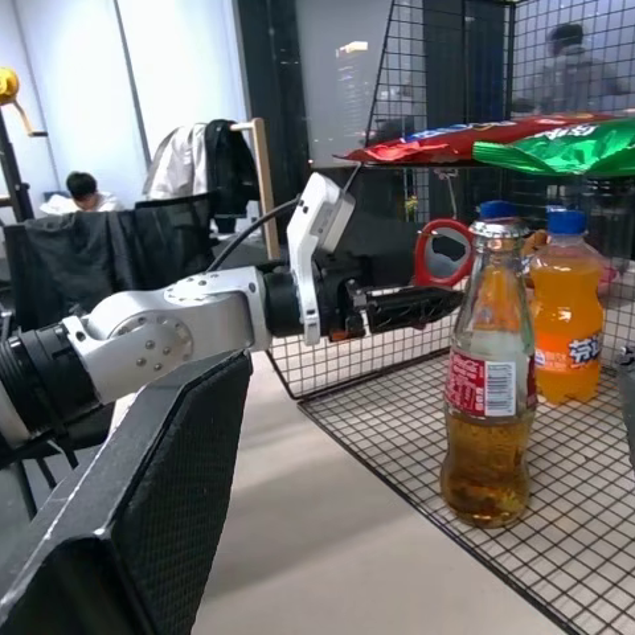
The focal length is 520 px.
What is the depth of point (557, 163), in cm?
26.1
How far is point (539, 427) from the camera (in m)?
0.409
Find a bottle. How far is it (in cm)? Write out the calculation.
Position in the image: (490, 386)
Opposite edges: (450, 362), (532, 366)
Size in the image = √((532 - 450)² + (366 - 362)²) = 82 px
True size ≈ 4.6 cm
Depth = focal length · true size / size in the image = 520 · 4.6 / 82 = 29.2 cm
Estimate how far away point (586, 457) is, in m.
0.371
